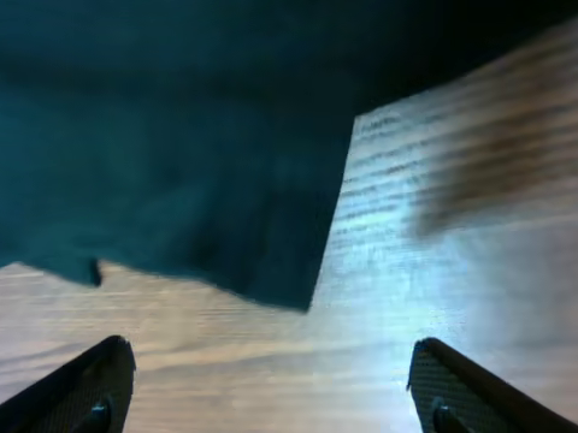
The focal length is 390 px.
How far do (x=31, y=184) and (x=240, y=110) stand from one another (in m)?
0.088

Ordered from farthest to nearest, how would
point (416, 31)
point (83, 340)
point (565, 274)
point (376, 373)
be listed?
point (83, 340) > point (376, 373) > point (565, 274) > point (416, 31)

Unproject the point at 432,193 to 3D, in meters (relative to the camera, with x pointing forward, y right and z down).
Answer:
(0.103, 0.037, -0.006)

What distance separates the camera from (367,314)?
0.439ft

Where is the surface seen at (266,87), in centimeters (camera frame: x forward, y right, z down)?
(9.7, -0.6, -3.2)

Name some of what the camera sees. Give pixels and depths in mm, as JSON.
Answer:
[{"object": "black cloth", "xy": [130, 144], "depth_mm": 117}]

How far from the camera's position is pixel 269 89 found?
9.8 centimetres

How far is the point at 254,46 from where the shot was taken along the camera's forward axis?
0.302 feet

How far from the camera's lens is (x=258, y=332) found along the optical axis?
154mm

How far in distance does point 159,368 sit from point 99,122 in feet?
0.420

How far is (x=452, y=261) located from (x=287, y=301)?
0.186 feet

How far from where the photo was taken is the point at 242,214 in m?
0.122

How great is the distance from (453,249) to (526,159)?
31mm

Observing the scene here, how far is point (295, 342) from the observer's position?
0.498 ft

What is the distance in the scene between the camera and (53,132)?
0.397 ft

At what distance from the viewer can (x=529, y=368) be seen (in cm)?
13.0

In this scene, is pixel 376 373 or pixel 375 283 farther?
pixel 376 373

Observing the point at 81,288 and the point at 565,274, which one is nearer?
the point at 565,274
